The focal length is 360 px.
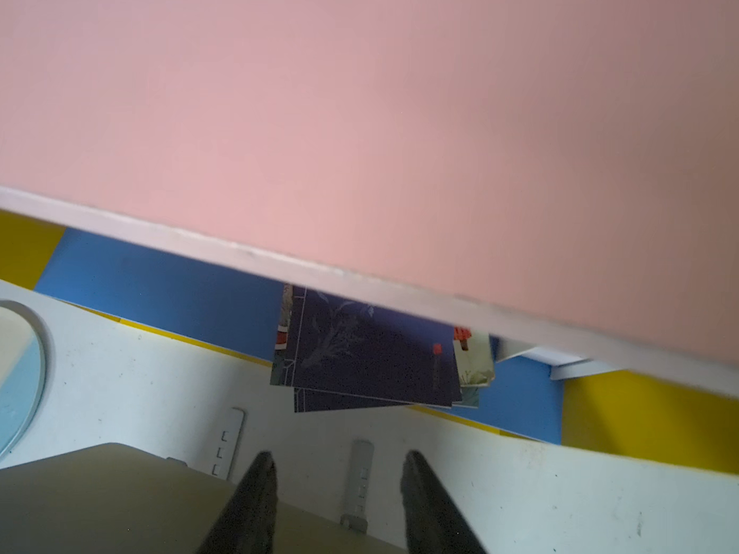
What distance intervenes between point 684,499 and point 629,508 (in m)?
0.06

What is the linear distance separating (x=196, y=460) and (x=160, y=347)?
0.461 feet

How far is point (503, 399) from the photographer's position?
11.86 inches

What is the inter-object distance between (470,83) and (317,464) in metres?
0.42

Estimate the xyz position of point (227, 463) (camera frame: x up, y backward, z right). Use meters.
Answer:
(-0.202, -0.406, -0.166)

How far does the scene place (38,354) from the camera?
429mm

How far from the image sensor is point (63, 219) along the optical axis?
0.193 feet

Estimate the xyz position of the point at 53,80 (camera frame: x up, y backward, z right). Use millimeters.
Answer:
(36, -64, -62)

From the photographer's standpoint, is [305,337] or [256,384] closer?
[305,337]

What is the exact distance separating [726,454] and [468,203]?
0.20 metres

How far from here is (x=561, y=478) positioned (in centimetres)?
41.8

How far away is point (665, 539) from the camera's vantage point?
40.5 cm

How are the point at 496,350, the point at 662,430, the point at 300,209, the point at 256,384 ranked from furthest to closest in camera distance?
the point at 256,384
the point at 496,350
the point at 662,430
the point at 300,209

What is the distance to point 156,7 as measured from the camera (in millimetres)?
70

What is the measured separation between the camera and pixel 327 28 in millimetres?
69

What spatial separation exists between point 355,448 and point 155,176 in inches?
16.15

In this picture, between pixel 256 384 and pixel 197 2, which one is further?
pixel 256 384

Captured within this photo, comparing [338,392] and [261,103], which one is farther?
[338,392]

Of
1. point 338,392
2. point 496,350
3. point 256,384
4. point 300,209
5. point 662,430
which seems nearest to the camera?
point 300,209

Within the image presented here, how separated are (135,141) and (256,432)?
1.379 ft

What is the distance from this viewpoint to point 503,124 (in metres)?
0.06

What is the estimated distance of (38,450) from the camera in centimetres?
40.2

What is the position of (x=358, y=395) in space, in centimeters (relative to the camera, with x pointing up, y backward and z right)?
(-8.3, -27.2, -1.0)
